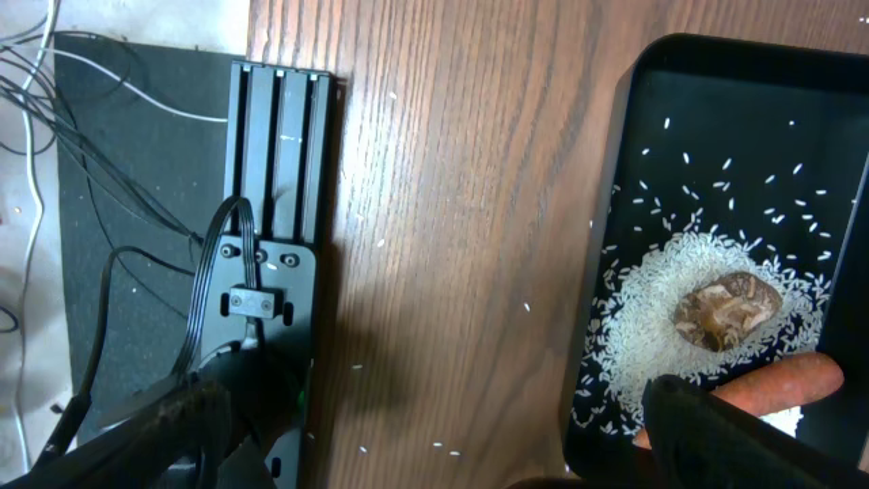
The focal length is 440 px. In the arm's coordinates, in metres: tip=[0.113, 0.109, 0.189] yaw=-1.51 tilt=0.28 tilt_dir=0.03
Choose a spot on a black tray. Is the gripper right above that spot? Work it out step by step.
Black tray: at (765, 103)
Going straight down, the gripper lands at: (434, 243)
Gap right in the image ≈ 0.204 m
Gap up in the image ≈ 0.090 m
Image right, in the arm's axes = (cos(yaw), sin(yaw)) = (cos(-1.51), sin(-1.51)) = (0.061, -0.998)
Image up, in the arm's axes = (-sin(yaw), cos(yaw)) = (0.998, 0.061)
Move = gap right × image right + gap up × image up = 0.204 × (0.061, -0.998) + 0.090 × (0.998, 0.061) = (0.102, -0.198) m
New position = tip + move = (0.113, 0.109) + (0.102, -0.198) = (0.215, -0.089) m
Length of the move = √(0.102² + (-0.198)²) = 0.223 m
Lined up (within 0.02 m)? 0.223 ≥ 0.02, so no
